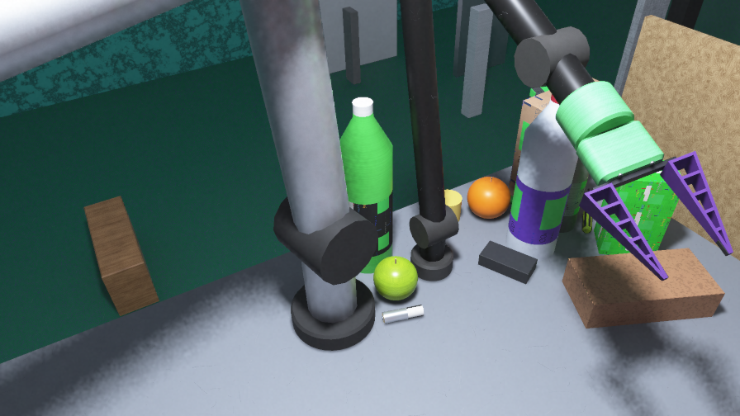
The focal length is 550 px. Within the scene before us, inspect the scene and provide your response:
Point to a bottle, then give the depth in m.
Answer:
(370, 175), 0.828 m

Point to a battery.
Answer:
(402, 314)

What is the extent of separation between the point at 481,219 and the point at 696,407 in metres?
0.465

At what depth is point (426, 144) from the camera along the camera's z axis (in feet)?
2.670

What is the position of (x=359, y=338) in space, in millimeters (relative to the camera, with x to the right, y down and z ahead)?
(-16, 200, 838)

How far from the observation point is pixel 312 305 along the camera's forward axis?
0.825 metres

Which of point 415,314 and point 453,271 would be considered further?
point 453,271

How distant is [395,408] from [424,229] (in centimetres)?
27.5

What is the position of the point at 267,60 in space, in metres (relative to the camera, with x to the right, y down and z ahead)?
(-0.105, -0.150, 0.558)

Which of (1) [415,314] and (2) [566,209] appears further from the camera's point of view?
(2) [566,209]

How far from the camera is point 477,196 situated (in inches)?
40.41

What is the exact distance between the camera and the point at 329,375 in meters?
0.803

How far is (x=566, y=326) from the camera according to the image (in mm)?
860

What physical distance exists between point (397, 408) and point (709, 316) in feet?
1.702

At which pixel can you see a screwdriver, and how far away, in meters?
(586, 222), 1.026 meters

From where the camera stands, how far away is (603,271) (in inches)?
34.41

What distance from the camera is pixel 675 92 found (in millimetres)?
1168

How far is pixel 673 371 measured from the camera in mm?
793

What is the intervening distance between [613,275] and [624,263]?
0.037 metres

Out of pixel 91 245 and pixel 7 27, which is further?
pixel 91 245
